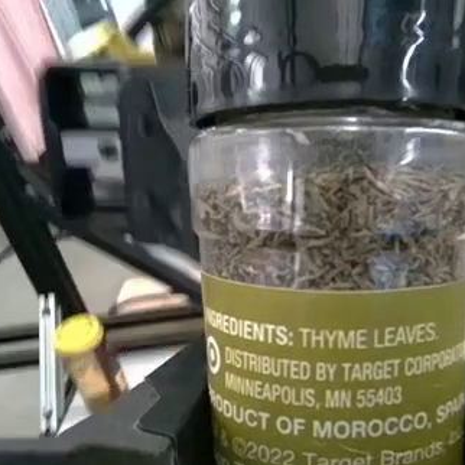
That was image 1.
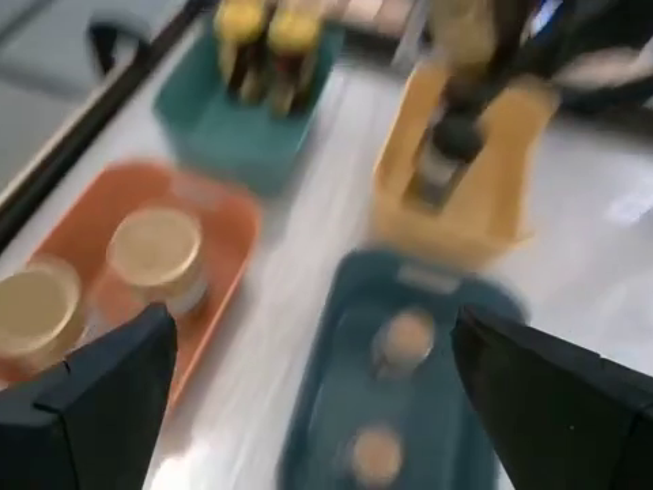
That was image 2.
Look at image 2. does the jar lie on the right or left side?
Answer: Left
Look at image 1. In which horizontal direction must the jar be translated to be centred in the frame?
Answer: Left
